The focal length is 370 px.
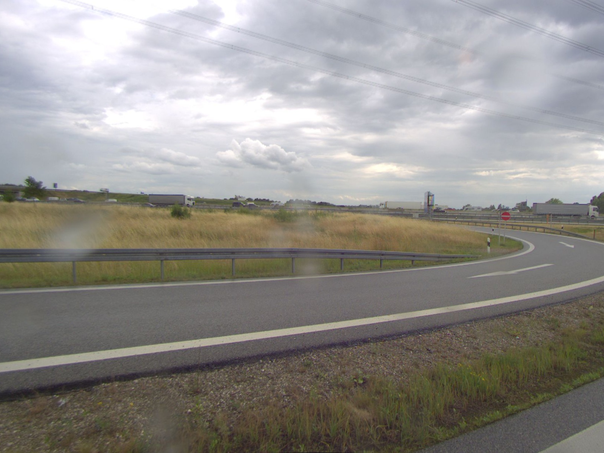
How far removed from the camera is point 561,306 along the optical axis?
6.61m

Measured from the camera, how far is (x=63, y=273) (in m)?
11.5

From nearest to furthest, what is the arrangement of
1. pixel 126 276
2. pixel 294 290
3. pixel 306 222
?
pixel 294 290
pixel 126 276
pixel 306 222

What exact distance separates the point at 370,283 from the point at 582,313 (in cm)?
432

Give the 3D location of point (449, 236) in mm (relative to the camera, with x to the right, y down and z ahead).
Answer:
(11641, 745, 28823)

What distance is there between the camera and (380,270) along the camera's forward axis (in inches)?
480

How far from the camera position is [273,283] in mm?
9028

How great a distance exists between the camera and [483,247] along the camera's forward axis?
23.4 metres

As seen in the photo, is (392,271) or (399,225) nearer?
(392,271)

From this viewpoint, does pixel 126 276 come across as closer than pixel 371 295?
No

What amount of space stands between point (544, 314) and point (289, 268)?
779 centimetres

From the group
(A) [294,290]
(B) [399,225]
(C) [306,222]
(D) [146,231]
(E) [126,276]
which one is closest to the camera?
(A) [294,290]

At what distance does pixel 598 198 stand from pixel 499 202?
8591mm

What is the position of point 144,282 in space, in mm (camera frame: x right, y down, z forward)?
(-3812, 1313, 9207)

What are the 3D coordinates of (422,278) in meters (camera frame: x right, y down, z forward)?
(3.40, 1.39, 10.30)

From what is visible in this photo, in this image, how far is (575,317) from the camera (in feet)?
19.8

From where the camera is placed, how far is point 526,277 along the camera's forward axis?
33.6 feet

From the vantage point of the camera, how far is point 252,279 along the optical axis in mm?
9721

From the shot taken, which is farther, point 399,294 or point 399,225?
point 399,225

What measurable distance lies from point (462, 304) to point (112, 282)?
786 cm

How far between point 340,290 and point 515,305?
348 centimetres

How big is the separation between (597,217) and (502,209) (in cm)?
707

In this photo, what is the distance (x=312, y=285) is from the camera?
29.1ft
